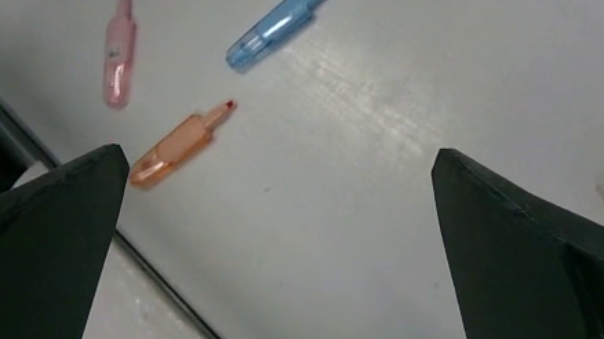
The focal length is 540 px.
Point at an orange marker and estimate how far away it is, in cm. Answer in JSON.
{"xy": [192, 135], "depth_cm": 45.8}
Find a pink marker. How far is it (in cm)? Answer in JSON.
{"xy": [122, 28], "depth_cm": 50.8}
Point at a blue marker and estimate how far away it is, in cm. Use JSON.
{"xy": [293, 11], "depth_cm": 45.2}
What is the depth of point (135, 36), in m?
0.511
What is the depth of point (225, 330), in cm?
42.0
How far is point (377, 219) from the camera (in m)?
0.402
